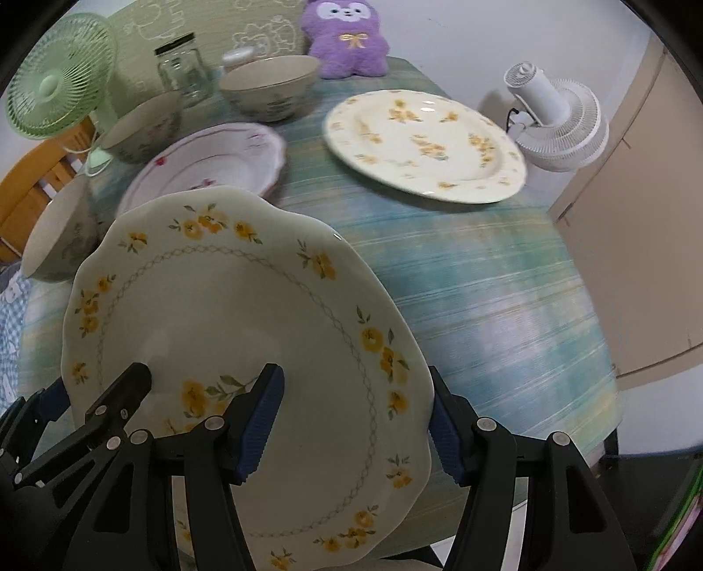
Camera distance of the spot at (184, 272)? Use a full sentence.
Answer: The spot at (184, 272) has a depth from the camera of 11.4 cm.
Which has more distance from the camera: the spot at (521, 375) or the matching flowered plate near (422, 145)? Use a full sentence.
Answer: Of the matching flowered plate near (422, 145) and the spot at (521, 375), the camera is farther from the matching flowered plate near (422, 145).
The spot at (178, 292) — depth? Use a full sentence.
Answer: The spot at (178, 292) appears at a camera distance of 11.7 cm.
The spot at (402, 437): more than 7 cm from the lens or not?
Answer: yes
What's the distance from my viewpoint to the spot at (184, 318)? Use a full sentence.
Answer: In this image, the depth of the spot at (184, 318) is roughly 12.0 cm.
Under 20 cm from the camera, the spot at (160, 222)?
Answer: yes
